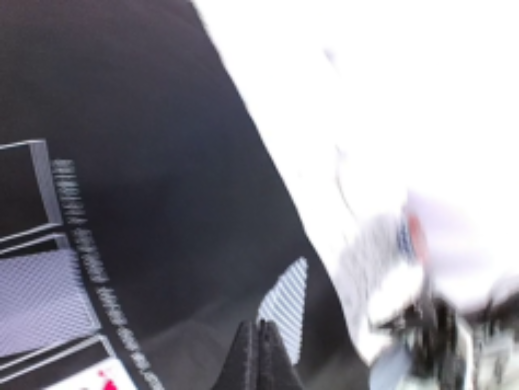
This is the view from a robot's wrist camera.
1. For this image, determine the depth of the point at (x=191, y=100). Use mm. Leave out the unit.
294
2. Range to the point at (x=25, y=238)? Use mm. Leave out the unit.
138
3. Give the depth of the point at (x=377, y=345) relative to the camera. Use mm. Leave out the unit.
372
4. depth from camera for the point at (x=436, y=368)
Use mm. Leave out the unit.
222
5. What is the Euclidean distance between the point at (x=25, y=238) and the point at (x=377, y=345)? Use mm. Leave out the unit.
475
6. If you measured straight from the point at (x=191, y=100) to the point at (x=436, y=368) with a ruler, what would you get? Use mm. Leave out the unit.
416
